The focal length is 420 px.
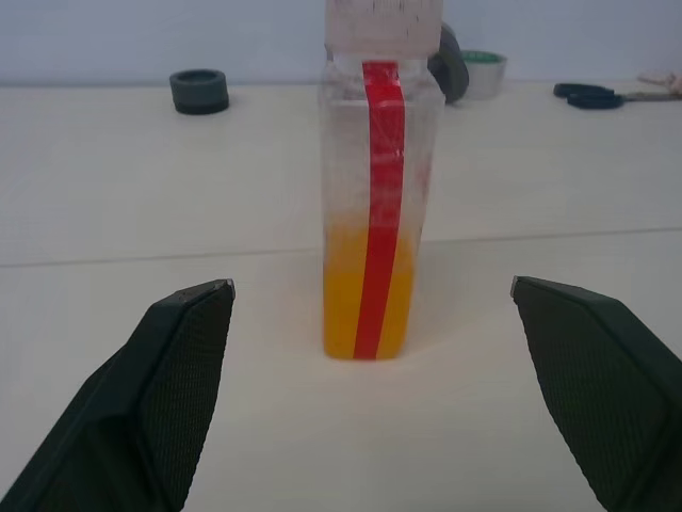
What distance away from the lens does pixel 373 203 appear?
164 mm

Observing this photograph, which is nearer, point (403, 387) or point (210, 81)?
point (403, 387)

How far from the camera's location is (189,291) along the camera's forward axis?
0.294 ft

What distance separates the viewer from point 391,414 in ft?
0.642

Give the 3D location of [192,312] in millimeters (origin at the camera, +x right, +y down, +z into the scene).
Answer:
(-27, 10, 77)

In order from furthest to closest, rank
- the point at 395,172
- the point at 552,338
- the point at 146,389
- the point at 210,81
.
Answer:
the point at 210,81 > the point at 395,172 > the point at 552,338 > the point at 146,389

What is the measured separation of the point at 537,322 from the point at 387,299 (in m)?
0.104

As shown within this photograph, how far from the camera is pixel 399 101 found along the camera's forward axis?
14.3 cm

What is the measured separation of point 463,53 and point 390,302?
52.0 centimetres

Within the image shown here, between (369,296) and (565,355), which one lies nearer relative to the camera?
(565,355)

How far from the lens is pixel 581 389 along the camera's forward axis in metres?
0.076

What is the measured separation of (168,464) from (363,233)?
0.121 meters

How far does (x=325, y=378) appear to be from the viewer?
0.691 ft

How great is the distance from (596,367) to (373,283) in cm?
12.0

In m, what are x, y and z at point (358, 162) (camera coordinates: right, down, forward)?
(0.006, -0.035, 0.155)

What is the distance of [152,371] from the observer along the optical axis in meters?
0.063

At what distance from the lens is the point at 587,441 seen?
7.4 cm

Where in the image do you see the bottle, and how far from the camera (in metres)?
(383,204), 0.165 metres
